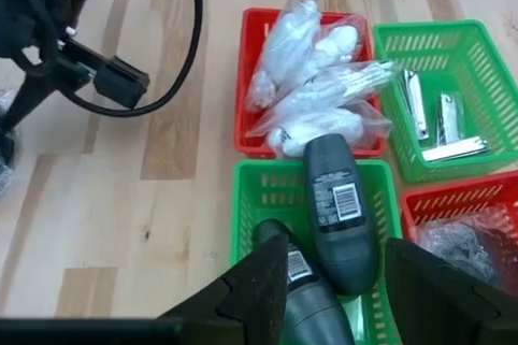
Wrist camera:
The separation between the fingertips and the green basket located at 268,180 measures 6.2 inches.
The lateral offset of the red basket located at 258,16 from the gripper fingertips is 2.0 inches left.
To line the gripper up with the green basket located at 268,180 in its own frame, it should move 1.4 inches left and 1.2 inches down.
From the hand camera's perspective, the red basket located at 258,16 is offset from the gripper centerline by 3.7 inches up.
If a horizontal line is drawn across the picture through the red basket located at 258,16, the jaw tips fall below it.
